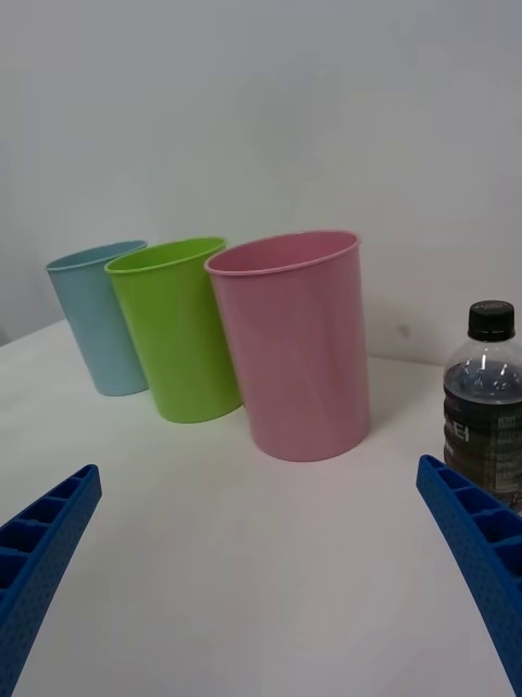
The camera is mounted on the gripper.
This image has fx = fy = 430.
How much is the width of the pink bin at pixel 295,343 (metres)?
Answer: 0.144 m.
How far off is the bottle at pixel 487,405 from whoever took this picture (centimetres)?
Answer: 31.8 cm.
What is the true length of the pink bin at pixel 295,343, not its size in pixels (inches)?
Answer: 10.5 in.
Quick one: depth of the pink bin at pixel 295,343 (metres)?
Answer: 0.418 m.
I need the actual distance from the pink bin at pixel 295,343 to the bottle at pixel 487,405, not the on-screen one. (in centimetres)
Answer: 17.5 cm.
